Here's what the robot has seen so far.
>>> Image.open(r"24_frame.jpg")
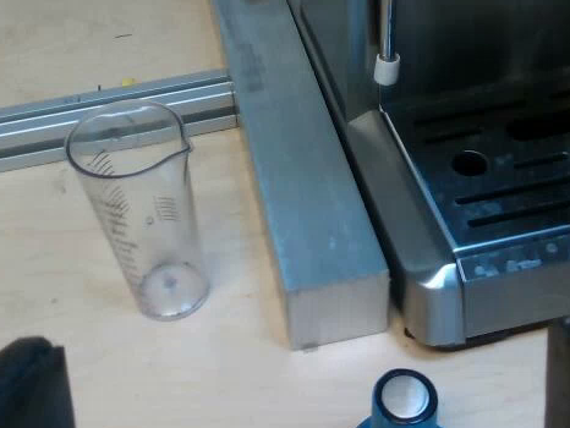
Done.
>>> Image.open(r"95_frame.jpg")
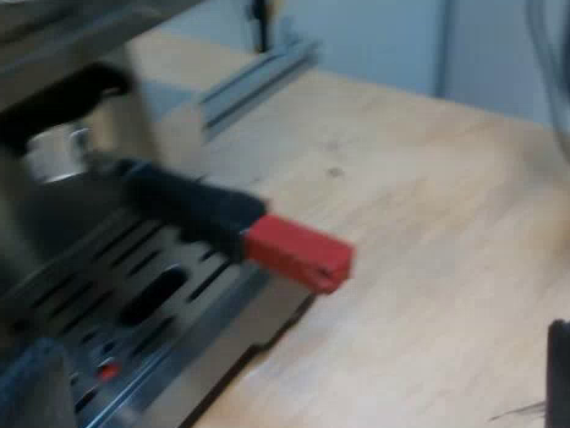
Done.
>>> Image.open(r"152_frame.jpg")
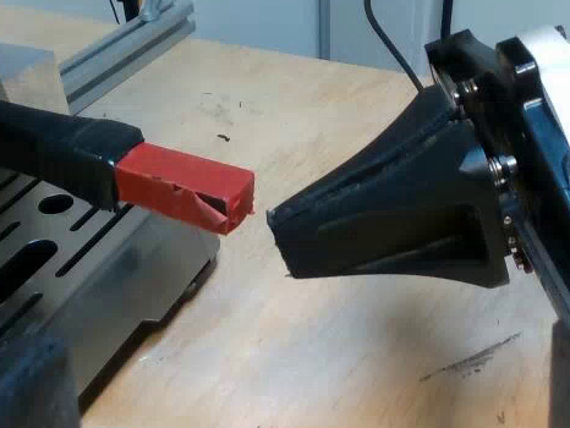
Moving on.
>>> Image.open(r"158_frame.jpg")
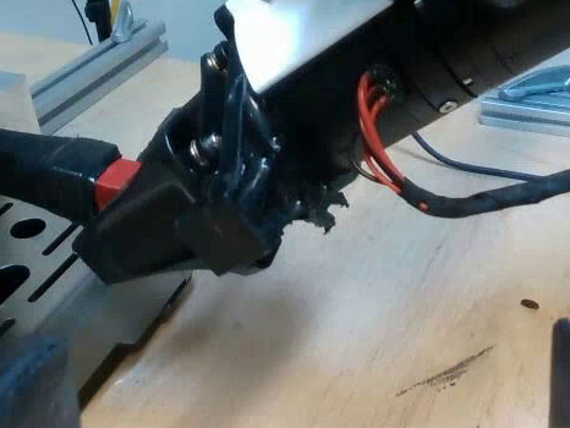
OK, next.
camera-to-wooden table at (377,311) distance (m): 0.428
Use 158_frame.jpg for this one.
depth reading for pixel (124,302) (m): 0.381
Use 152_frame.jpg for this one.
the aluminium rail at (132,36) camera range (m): 0.682
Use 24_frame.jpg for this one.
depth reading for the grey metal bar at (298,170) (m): 0.399
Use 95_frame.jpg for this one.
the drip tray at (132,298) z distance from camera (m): 0.440
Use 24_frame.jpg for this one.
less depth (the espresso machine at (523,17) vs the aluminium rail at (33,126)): espresso machine
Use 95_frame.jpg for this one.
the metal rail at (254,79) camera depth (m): 0.746
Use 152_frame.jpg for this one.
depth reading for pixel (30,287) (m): 0.354
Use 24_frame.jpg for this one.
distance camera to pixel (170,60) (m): 0.563
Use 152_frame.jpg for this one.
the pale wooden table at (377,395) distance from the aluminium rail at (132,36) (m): 0.443
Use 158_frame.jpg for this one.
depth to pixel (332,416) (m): 0.367
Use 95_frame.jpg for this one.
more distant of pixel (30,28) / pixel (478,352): pixel (478,352)
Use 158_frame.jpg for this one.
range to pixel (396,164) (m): 0.561
